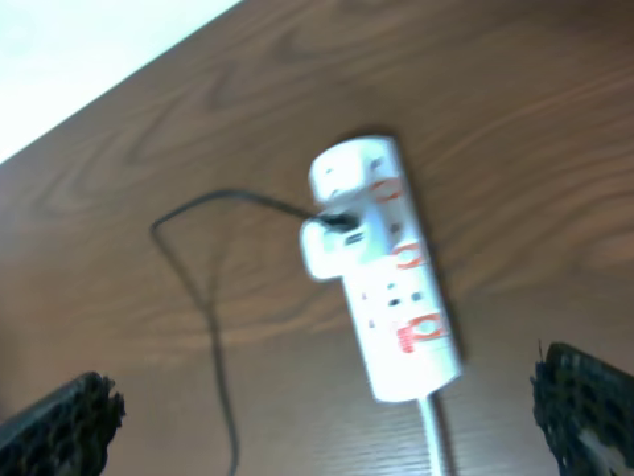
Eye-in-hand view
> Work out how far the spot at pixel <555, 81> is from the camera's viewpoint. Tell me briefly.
Depth: 31 cm.
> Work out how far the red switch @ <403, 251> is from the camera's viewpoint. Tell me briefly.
Depth: 33 cm.
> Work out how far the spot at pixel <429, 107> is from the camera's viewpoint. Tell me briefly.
Depth: 35 cm.
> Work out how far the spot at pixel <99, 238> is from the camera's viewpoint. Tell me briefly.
Depth: 53 cm.
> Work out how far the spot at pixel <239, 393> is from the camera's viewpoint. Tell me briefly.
Depth: 42 cm.
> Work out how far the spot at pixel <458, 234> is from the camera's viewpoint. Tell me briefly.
Depth: 34 cm.
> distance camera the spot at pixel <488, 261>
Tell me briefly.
About 32 cm from the camera.
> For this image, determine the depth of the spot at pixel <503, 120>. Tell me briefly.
33 cm or so.
